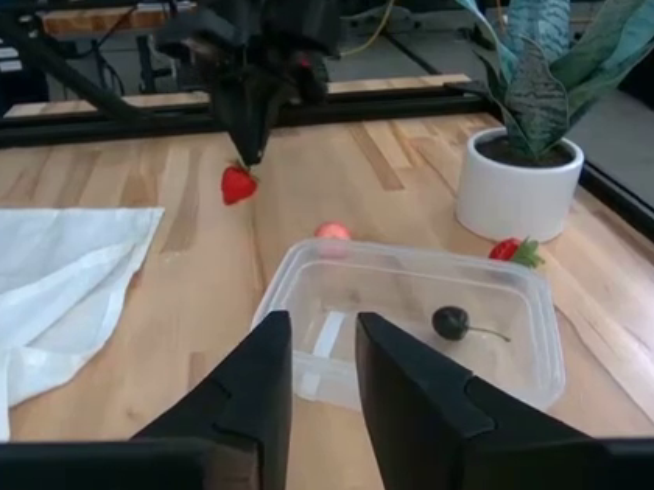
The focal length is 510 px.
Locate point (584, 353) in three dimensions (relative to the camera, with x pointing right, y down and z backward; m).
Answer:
(0.175, 0.075, -0.359)

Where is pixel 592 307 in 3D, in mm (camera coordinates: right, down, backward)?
(201, 47, -399)

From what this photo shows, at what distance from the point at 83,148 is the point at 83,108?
0.382 ft

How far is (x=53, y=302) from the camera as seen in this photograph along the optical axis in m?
0.374

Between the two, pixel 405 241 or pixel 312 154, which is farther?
pixel 312 154

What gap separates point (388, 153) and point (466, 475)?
59.3 centimetres

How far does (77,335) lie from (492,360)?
293mm

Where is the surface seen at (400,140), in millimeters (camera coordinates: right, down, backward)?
(94, -135, -667)

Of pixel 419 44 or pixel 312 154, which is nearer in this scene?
pixel 312 154

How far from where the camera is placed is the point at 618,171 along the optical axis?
2.727 meters

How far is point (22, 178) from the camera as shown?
574 millimetres

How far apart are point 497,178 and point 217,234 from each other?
25.7cm

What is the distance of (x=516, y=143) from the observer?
462 mm

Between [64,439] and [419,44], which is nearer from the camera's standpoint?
[64,439]

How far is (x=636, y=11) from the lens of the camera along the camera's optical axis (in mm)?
369

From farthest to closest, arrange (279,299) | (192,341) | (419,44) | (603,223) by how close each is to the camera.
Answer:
1. (419,44)
2. (603,223)
3. (192,341)
4. (279,299)

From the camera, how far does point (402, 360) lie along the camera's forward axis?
0.083 meters

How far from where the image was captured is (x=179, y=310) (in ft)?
1.273

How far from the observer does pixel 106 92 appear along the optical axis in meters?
0.647

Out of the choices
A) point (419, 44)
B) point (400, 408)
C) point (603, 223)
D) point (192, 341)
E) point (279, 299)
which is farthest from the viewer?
point (419, 44)

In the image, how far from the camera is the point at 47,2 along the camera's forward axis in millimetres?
1535

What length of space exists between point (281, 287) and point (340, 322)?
6.7cm

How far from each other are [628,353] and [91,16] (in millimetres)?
1648
